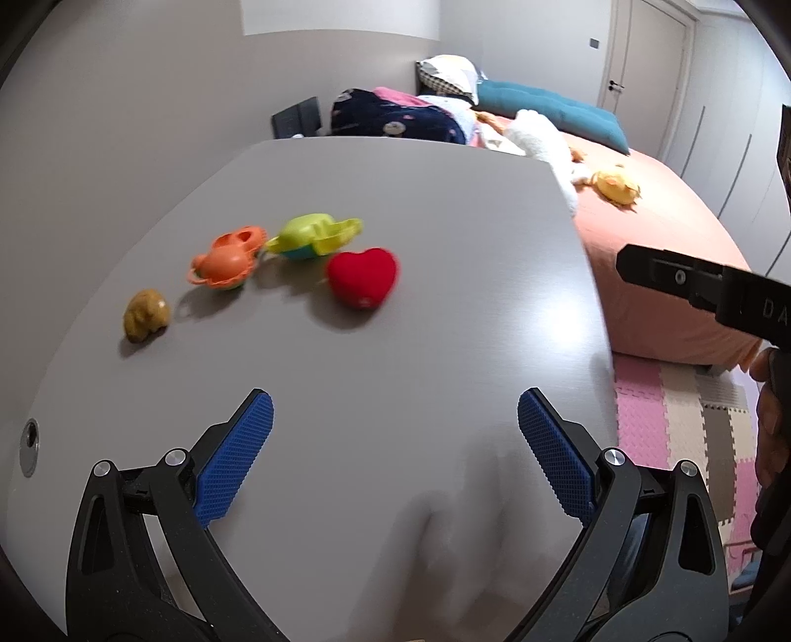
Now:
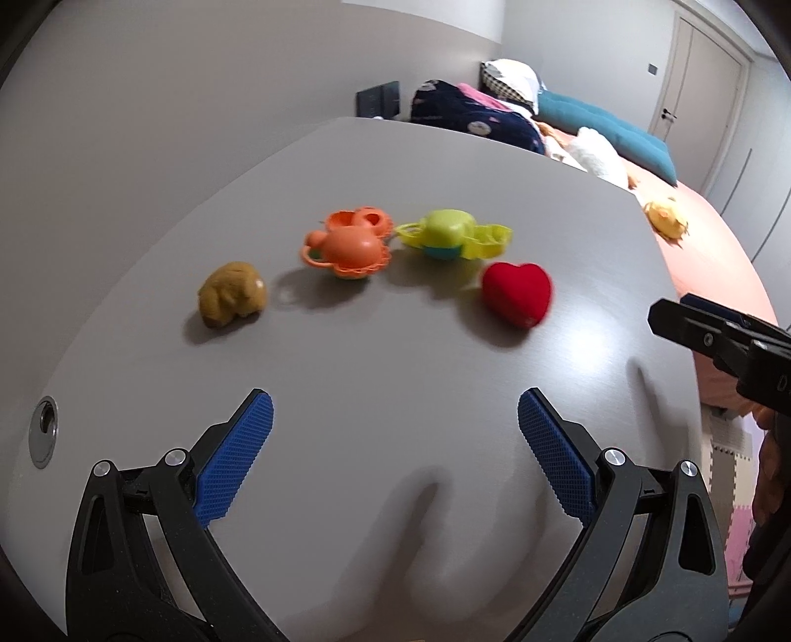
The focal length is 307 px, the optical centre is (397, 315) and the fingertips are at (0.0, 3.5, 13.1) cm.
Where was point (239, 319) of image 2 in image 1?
[152, 334]
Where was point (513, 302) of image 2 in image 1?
[347, 286]
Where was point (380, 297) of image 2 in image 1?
[251, 301]
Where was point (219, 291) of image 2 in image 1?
[133, 313]
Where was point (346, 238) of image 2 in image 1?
[218, 256]
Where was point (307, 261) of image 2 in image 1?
[191, 280]
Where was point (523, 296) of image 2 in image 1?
[356, 279]
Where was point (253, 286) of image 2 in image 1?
[155, 306]
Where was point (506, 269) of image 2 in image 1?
[345, 258]
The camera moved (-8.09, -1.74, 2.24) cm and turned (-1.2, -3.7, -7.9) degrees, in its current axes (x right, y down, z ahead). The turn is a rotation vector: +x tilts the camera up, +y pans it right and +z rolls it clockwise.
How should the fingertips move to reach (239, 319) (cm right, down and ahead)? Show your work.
In image 1: (152, 334)
Lens distortion: too large to triangulate
Depth ≈ 17.5 cm
Right of the camera ≈ -10.0 cm
Down from the camera ≈ 0.3 cm
Offset = (right, down, depth) - fingertips = (-10.0, 0.3, 17.5) - (0.0, 3.5, 13.1) = (-10.0, -3.2, 4.4) cm
Would the fingertips close on that exact spot? no
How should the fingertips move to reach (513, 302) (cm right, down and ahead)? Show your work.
In image 1: (347, 286)
Lens distortion: small
Corrected for the turn = (347, 286) rotated by (1.2, 3.7, 7.9) degrees = (372, 275)
Disparity in x = 372 - 513 = -141 px
Pixels from centre = 372 - 397 = -25 px
Depth = (focal length · move right - pixels from centre · move ahead) / disparity = (307 · (-8.09) - (-25) · 2.24) / (-141) = (-2483.63 - (-56)) / (-141) = -2427.63 / (-141) = 17.2 cm
Right of the camera ≈ 6.9 cm
Down from the camera ≈ -0.8 cm
Offset = (right, down, depth) - fingertips = (6.9, -0.8, 17.2) - (0.0, 3.5, 13.1) = (6.9, -4.3, 4.1) cm
Would the fingertips close on that exact spot? no
